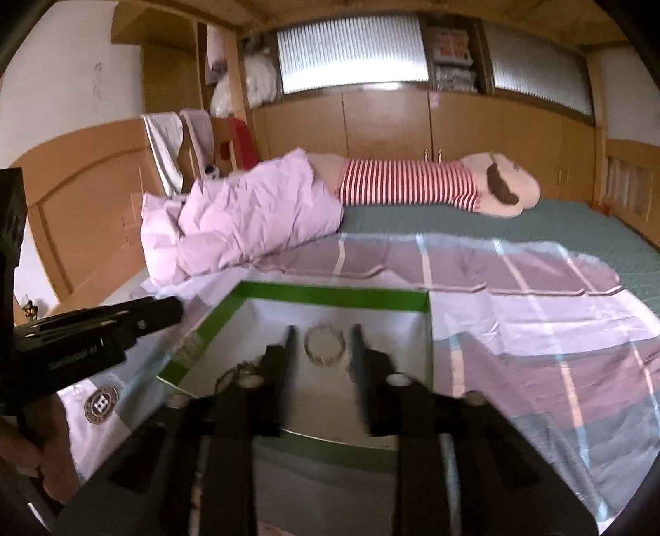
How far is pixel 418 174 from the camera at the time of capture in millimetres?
837

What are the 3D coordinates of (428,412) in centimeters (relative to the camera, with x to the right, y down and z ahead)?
(3.1, 4.4, 6.3)

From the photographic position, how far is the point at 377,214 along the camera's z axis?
79.8 cm

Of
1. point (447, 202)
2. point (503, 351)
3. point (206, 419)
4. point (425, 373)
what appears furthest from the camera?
point (447, 202)

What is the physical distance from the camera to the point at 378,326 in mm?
325

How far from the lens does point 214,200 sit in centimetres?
59.9

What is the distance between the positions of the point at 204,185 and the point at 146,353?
17.85 inches

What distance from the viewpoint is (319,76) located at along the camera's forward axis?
959mm

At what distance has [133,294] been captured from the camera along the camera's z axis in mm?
504

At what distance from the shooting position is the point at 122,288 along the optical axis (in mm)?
504

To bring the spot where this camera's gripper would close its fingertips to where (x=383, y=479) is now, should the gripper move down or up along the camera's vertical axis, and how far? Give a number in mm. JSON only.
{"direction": "down", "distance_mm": 156}

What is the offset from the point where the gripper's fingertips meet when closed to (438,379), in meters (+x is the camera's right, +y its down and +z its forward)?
(0.131, 0.095, 0.129)

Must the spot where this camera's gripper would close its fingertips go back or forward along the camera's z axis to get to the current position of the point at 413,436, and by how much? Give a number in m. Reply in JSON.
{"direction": "back", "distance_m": 0.074}

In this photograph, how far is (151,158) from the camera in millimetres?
571

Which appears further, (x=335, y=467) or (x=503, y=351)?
(x=503, y=351)

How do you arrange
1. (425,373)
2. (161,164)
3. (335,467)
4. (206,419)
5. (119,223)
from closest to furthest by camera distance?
1. (206,419)
2. (335,467)
3. (425,373)
4. (119,223)
5. (161,164)

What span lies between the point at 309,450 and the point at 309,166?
2.232 ft

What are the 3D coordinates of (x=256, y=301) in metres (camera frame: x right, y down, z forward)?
(-0.109, 0.051, 0.384)

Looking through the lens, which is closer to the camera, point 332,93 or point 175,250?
point 175,250

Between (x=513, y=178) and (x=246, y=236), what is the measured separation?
35.07 inches

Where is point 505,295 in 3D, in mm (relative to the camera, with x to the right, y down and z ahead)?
(312, 47, 362)

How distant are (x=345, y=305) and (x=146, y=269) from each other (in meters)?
0.587

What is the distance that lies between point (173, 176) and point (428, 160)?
3.311ft

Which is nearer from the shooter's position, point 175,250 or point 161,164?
point 175,250

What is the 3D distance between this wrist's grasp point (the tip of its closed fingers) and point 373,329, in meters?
0.210

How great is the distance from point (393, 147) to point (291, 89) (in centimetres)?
58.3

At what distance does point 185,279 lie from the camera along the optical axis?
1.766ft
